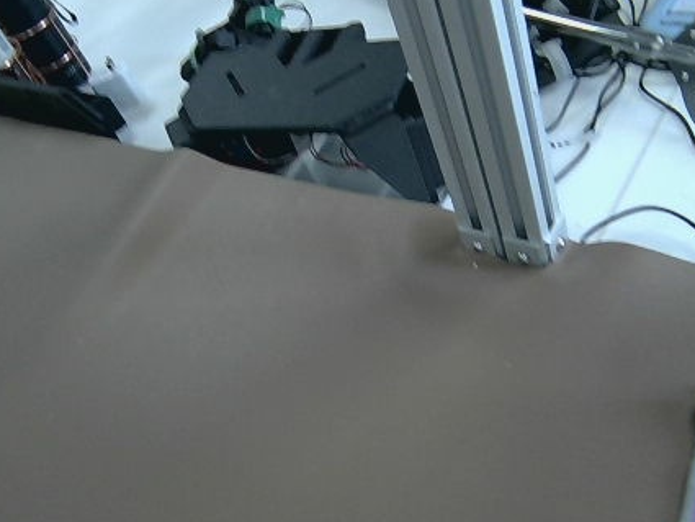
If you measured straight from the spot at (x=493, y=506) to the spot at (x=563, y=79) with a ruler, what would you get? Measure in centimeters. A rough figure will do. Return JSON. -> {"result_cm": 50}
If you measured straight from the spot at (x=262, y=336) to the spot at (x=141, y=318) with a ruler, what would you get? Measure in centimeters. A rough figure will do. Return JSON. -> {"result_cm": 12}
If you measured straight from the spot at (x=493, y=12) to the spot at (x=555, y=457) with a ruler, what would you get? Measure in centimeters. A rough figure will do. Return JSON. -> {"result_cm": 24}
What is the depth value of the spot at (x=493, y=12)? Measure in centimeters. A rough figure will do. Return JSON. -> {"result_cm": 37}
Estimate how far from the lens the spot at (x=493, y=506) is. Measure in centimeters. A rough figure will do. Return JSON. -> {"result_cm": 42}
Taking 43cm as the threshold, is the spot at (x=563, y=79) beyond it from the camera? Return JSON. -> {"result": true}
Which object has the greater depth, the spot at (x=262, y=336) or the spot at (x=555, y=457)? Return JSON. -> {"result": "spot at (x=262, y=336)"}
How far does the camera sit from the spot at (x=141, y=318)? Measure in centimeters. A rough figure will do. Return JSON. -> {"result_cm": 62}
